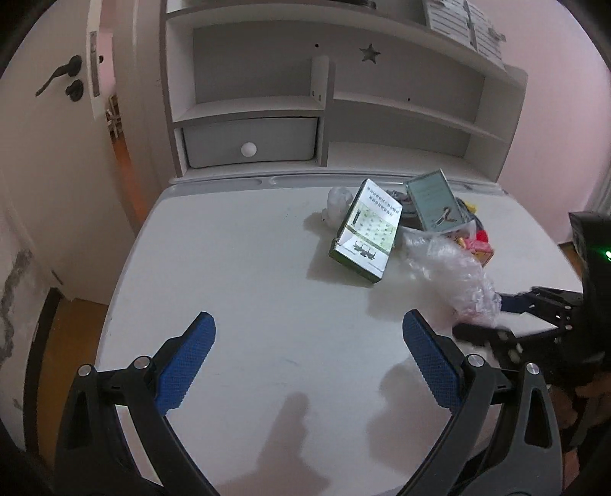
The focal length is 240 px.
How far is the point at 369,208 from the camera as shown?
23.2 cm

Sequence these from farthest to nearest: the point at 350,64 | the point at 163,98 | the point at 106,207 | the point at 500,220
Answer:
the point at 106,207 → the point at 350,64 → the point at 500,220 → the point at 163,98

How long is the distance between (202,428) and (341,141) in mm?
558

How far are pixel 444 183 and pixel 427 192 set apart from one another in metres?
0.026

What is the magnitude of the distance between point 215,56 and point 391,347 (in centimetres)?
54.0

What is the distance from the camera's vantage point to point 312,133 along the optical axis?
0.358 meters

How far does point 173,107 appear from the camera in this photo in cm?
27.5

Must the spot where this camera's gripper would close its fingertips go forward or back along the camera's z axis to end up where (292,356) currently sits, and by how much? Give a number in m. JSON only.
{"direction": "forward", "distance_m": 0.035}

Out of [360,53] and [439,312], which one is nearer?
[439,312]

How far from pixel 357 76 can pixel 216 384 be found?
0.555 m

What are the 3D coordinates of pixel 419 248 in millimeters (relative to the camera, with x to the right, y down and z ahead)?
(99, 0, 189)

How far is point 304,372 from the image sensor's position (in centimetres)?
15.7

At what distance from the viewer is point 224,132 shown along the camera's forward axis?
13.05 inches

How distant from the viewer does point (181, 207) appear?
29.0 centimetres

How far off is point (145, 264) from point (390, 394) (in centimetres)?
26.7

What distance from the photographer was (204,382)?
0.143 meters

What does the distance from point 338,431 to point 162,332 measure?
161mm

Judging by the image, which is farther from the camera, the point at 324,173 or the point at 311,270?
the point at 324,173

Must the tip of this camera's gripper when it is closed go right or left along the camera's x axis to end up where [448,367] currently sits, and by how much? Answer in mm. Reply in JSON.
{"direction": "right", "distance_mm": 50}

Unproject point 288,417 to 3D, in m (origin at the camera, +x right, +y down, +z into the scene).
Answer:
(-0.013, 0.117, 0.131)

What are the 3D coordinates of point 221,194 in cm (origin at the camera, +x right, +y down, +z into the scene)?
(-12.2, -7.7, 31.6)

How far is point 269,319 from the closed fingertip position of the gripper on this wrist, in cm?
6.9

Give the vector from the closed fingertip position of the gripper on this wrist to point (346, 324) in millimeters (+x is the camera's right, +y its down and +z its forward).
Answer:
(33, 29, 58)

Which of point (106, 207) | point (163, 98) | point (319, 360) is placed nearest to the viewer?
point (319, 360)

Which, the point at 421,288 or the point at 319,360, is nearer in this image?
the point at 319,360

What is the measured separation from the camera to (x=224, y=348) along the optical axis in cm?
16.5

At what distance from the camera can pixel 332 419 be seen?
0.430 feet
